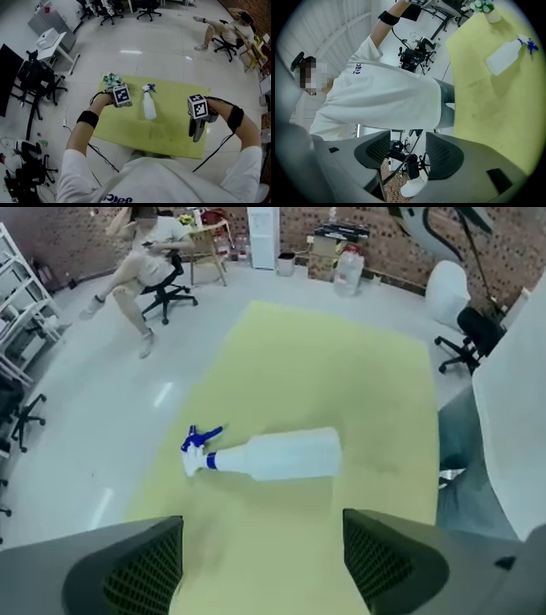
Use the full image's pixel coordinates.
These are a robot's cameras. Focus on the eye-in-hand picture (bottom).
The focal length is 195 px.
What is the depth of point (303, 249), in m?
2.13
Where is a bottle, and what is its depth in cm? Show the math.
Location: (271, 456)
Edges: (260, 481), (260, 436)
Size in the image = 481 − 436 = 45 px
Real size ≈ 7.7 cm
Depth = focal length × real size ÷ size in the image = 195 × 7.7 ÷ 45 = 33.4 cm
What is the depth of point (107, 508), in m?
1.03
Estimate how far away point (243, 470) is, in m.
0.33
